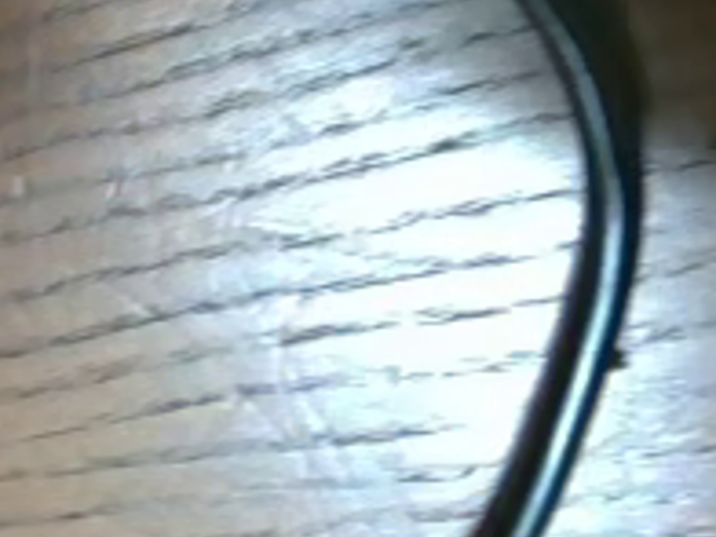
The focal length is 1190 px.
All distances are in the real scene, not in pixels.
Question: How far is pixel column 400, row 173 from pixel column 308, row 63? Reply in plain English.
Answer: Pixel column 308, row 63 lies at a distance from pixel column 400, row 173 of about 1.2 centimeters.

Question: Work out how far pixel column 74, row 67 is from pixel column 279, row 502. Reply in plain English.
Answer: Taking depth into account, pixel column 74, row 67 and pixel column 279, row 502 are 4.8 centimeters apart.

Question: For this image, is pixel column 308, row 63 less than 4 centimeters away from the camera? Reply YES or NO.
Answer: NO.

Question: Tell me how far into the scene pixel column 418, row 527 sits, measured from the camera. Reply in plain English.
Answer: From where the picture was taken, pixel column 418, row 527 is about 11.7 centimeters away.

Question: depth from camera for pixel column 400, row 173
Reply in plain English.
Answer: The camera is separated from pixel column 400, row 173 by 9.6 centimeters.

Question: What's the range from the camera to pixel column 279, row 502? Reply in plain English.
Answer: The distance from the camera to pixel column 279, row 502 is 11.8 centimeters.

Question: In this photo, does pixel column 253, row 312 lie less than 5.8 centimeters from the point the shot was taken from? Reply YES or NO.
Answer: NO.

